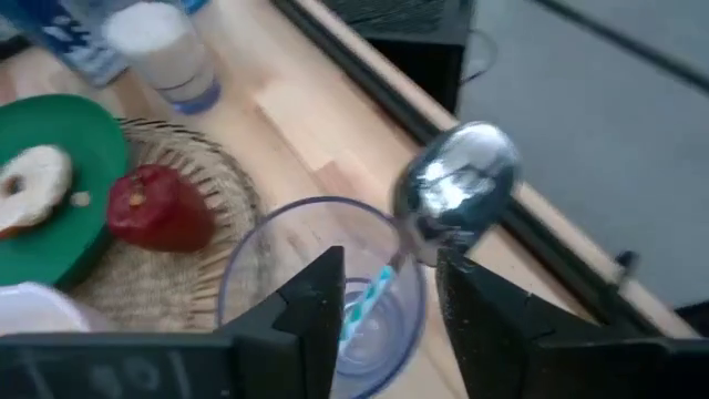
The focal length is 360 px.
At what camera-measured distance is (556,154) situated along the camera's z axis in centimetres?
121.9

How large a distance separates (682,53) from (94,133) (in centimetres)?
185.3

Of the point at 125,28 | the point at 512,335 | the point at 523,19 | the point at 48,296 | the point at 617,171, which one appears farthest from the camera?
the point at 523,19

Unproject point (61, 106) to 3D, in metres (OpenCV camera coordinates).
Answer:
(-0.325, -0.103, 0.388)

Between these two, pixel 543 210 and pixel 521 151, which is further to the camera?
pixel 521 151

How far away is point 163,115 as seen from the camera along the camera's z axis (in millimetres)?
407

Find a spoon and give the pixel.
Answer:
(460, 198)

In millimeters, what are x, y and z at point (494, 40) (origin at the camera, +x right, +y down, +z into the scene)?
(568, -678, 1502)

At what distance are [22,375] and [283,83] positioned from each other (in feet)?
1.337

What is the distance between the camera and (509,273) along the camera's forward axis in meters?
0.276

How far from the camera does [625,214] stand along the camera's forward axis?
1.096m

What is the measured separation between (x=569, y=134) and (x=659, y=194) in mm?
323

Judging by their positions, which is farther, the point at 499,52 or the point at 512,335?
the point at 499,52

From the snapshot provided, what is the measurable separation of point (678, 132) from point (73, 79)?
1.627m

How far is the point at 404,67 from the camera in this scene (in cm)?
83.0

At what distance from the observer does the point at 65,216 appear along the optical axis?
1.132ft

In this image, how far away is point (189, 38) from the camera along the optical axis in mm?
345

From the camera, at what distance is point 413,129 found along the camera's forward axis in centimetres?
33.9
